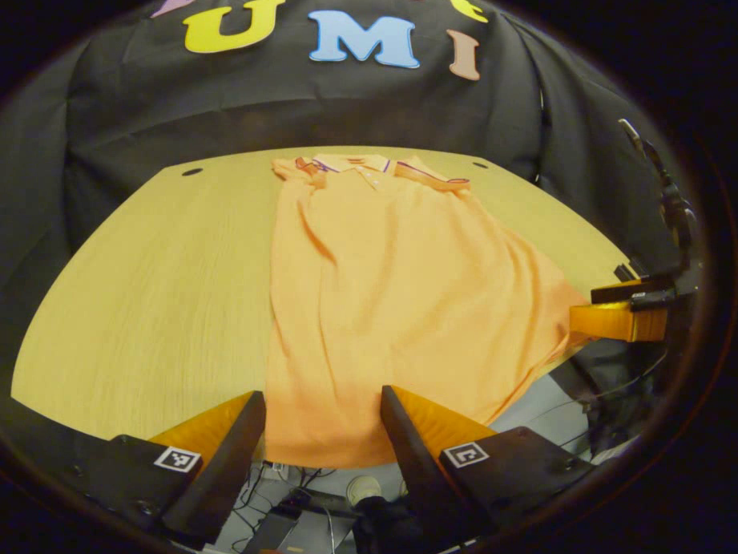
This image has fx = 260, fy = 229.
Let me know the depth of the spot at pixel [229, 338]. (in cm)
17.6
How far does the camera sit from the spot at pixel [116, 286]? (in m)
0.184
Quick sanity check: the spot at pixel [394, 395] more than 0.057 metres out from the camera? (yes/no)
yes
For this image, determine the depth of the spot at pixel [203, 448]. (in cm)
6.4
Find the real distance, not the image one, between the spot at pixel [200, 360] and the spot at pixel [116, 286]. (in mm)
171
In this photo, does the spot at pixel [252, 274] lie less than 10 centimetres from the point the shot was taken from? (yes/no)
no
